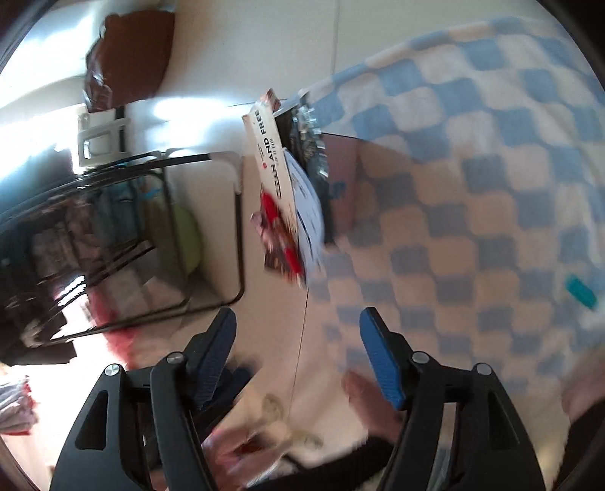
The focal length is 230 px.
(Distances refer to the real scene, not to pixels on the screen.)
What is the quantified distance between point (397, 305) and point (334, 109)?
0.34 meters

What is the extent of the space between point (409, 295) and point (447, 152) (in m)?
0.23

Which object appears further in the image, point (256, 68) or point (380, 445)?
point (256, 68)

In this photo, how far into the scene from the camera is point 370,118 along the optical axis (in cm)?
28.4

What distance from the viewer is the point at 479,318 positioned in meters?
0.26

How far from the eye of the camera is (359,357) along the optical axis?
0.46m

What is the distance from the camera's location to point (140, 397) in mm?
59

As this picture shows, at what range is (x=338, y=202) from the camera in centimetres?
32.6

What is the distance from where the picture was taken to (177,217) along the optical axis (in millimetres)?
744

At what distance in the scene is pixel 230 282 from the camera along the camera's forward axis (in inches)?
28.83

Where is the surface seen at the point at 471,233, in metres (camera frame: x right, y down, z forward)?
(0.232, -0.027, 0.245)

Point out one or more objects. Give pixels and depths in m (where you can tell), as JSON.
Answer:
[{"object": "red pen", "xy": [280, 227], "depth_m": 0.289}, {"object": "blue-checked mat", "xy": [473, 212], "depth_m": 0.235}, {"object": "white-blue leaflet", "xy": [308, 212]}, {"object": "black metal-frame stand", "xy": [159, 242], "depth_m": 0.866}, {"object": "dark foil packet", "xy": [310, 147], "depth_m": 0.212}, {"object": "brown cushion", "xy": [129, 72]}]

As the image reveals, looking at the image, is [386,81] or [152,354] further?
[152,354]

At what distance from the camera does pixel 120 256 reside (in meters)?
0.80

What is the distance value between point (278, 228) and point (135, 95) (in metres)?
1.01

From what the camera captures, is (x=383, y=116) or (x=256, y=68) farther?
(x=256, y=68)

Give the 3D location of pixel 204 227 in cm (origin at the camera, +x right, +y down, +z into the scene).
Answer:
(-31.5, -8.8, 74.5)

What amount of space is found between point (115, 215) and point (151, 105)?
2.059ft
